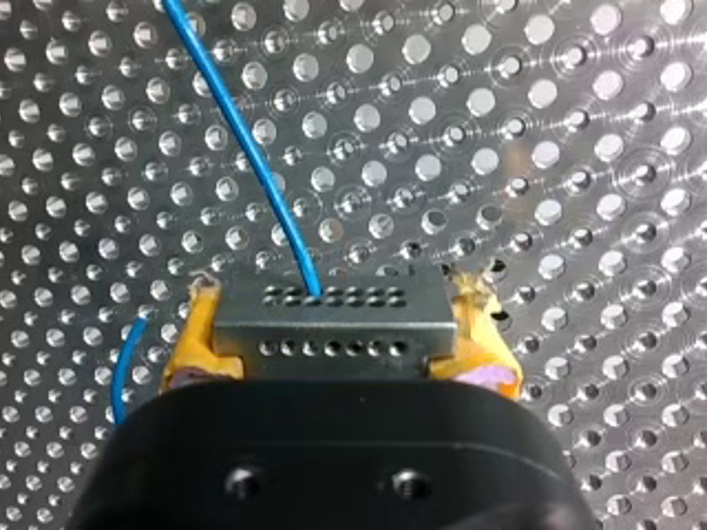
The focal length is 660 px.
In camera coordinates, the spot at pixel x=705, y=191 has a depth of 8.7 inches.
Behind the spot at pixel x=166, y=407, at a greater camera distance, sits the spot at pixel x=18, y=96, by 7.2 inches.
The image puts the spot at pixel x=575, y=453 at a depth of 10.3 inches.
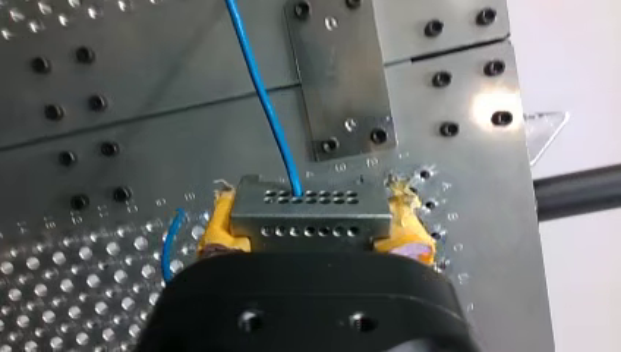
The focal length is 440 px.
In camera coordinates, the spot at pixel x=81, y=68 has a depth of 11.0 inches.
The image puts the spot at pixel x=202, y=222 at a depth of 11.4 inches.
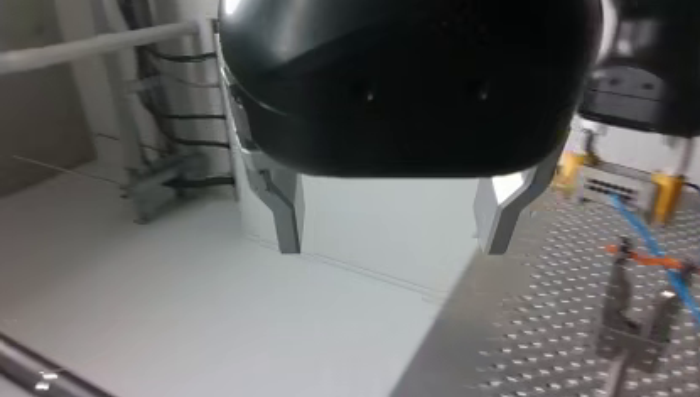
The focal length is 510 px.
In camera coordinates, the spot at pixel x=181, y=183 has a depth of 82.0 inches.
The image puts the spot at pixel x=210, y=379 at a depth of 51.3 inches.
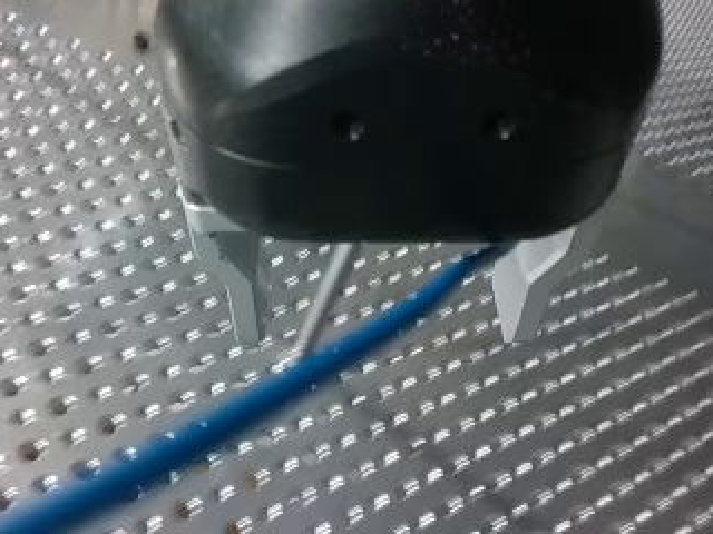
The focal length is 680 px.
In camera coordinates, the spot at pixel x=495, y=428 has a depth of 12.4 inches.
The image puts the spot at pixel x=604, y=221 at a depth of 17.6 inches.
